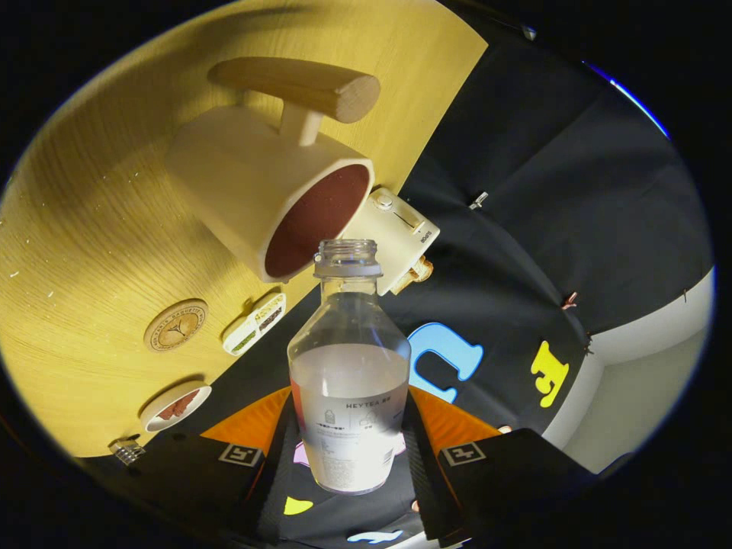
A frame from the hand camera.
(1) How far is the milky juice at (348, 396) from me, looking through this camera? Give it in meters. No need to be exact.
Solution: 0.09 meters
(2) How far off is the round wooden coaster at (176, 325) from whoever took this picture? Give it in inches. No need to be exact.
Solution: 8 inches
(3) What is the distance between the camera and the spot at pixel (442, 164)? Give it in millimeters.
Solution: 973 millimeters
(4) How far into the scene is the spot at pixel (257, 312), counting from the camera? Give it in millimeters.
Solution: 355 millimeters
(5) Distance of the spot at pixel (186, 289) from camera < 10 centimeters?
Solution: nope
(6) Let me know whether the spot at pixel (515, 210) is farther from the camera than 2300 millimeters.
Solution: nope
